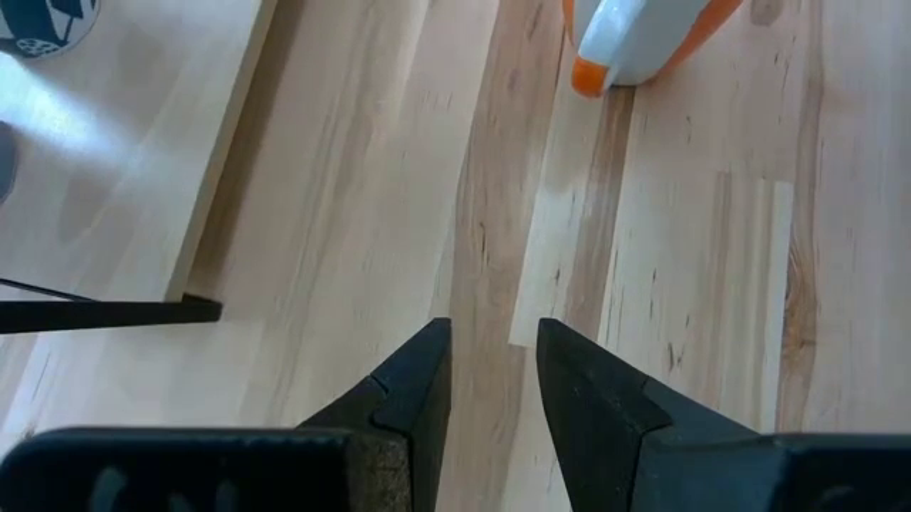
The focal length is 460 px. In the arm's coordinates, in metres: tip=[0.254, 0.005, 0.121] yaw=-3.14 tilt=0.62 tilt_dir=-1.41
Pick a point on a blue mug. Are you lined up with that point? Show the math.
Blue mug: at (46, 26)
Going straight down, the gripper lands at: (507, 363)
Error right in the picture ~ -0.238 m
Error up in the picture ~ 0.172 m
Picture right, in the arm's axes = (cos(yaw), sin(yaw)) = (cos(-3.14), sin(-3.14)) = (-1.000, -0.002)
Picture up, in the arm's axes = (-sin(yaw), cos(yaw)) = (0.002, -1.000)
Move = error right * picture right + error up * picture up = -0.238 * (-1.000, -0.002) + 0.172 * (0.002, -1.000) = (0.238, -0.172) m
New position = tip + move = (0.254, 0.005) + (0.238, -0.172) = (0.492, -0.167) m
Length of the move = sqrt(0.238**2 + (-0.172)**2) = 0.294 m
Lined up (within 0.02 m)? 0.294 >= 0.02, so no
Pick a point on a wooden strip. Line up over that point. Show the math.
Wooden strip: at (693, 303)
Going straight down, the gripper lands at: (507, 363)
Error right in the picture ~ 0.095 m
Error up in the picture ~ 0.029 m
Picture right, in the arm's axes = (cos(yaw), sin(yaw)) = (cos(-3.14), sin(-3.14)) = (-1.000, -0.002)
Picture up, in the arm's axes = (-sin(yaw), cos(yaw)) = (0.002, -1.000)
Move = error right * picture right + error up * picture up = 0.095 * (-1.000, -0.002) + 0.029 * (0.002, -1.000) = (-0.095, -0.029) m
New position = tip + move = (0.254, 0.005) + (-0.095, -0.029) = (0.159, -0.024) m
Length of the move = sqrt((-0.095)**2 + (-0.029)**2) = 0.099 m
Lined up already (within 0.02 m)? 0.099 >= 0.02, so no
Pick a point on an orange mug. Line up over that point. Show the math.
Orange mug: at (634, 36)
Going straight down, the gripper lands at: (507, 363)
Error right in the picture ~ 0.054 m
Error up in the picture ~ 0.123 m
Picture right, in the arm's axes = (cos(yaw), sin(yaw)) = (cos(-3.14), sin(-3.14)) = (-1.000, -0.002)
Picture up, in the arm's axes = (-sin(yaw), cos(yaw)) = (0.002, -1.000)
Move = error right * picture right + error up * picture up = 0.054 * (-1.000, -0.002) + 0.123 * (0.002, -1.000) = (-0.054, -0.123) m
New position = tip + move = (0.254, 0.005) + (-0.054, -0.123) = (0.200, -0.118) m
Length of the move = sqrt((-0.054)**2 + (-0.123)**2) = 0.134 m
Lined up already (within 0.02 m)? 0.134 >= 0.02, so no
